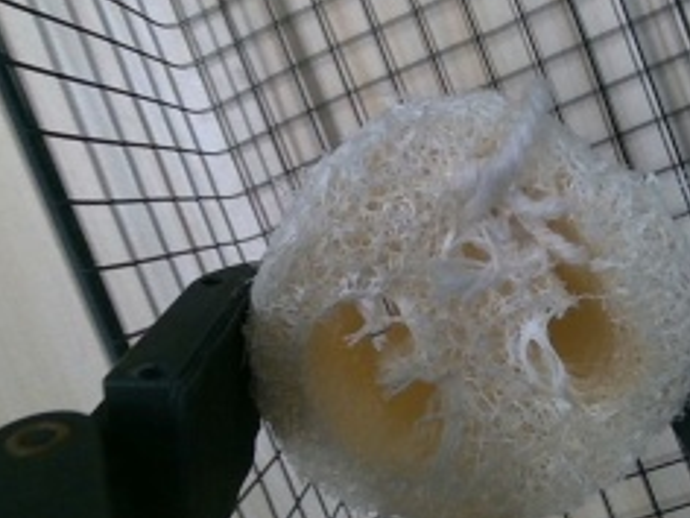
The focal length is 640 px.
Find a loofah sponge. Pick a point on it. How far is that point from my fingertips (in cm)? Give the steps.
Where the fingertips would meet: pixel (452, 294), depth ≈ 11.2 cm
Loofah sponge: pixel (478, 323), depth ≈ 6.9 cm
Forward = object depth − fingertip depth = 6.9 − 11.2 = -4.3 cm
Right of the fingertips ≈ -0.1 cm
Down from the fingertips ≈ 0.1 cm
Total distance = √(forward² + right² + down²) = √((-4.3)² + (-0.1)² + 0.1²) = 4.3 cm
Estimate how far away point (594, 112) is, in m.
0.17
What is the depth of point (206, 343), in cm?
7.3
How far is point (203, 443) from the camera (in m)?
0.07
